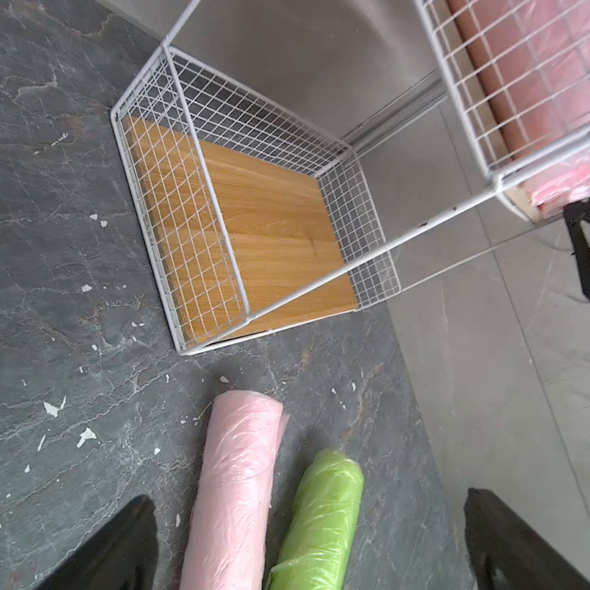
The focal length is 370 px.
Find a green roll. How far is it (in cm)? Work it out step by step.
Pixel: (305, 580)
Opposite edges: (281, 545), (347, 560)
Size in pixels = sqrt((347 - 281)**2 + (560 - 545)**2) = 68 px
Physical size ~ 5.3 cm
Distance from the camera = focal length * physical size / size in pixels = 370 * 5.3 / 68 = 28.8 cm
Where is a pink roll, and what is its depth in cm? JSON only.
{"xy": [222, 573], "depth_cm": 22.1}
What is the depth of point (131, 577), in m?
0.080
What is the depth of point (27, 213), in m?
0.231
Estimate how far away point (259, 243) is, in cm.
39.4
